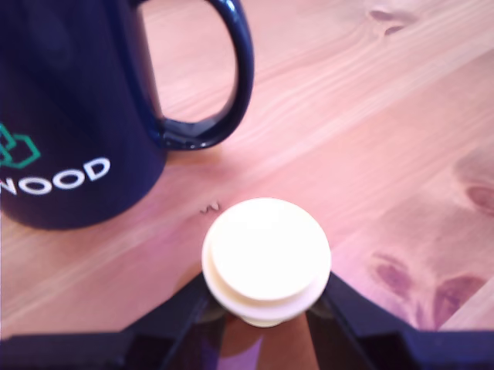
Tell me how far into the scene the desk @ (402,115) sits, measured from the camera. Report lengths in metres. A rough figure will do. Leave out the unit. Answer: 0.19
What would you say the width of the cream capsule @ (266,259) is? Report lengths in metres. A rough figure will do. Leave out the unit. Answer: 0.04
